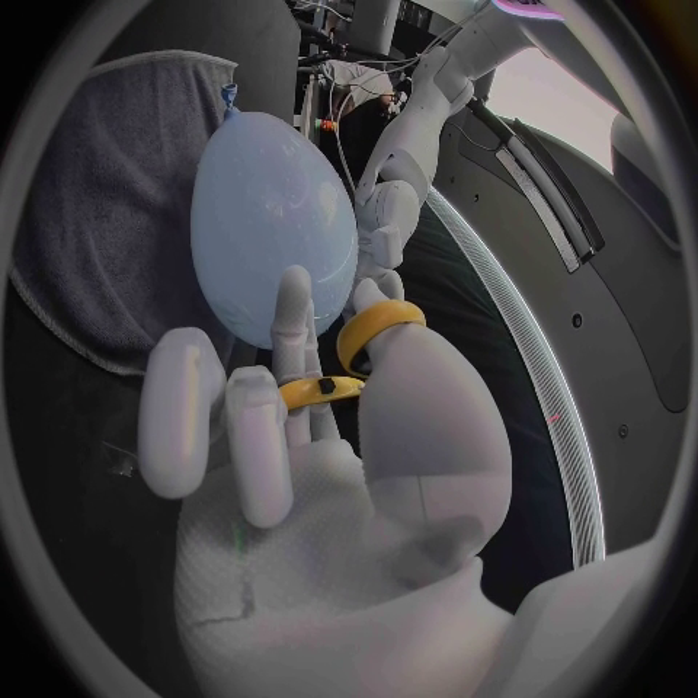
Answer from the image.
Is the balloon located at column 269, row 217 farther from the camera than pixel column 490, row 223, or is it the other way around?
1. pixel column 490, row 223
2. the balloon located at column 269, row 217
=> 1
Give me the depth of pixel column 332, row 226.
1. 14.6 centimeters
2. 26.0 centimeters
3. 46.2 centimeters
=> 1
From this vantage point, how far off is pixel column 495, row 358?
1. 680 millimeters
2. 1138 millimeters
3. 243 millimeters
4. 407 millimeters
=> 2
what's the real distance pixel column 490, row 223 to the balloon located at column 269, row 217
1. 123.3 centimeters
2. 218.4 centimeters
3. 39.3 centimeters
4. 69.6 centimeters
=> 2
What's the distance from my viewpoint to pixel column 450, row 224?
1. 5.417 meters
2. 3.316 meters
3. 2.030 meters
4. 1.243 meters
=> 3
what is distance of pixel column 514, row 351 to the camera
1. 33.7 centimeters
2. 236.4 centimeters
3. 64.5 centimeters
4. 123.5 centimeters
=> 4
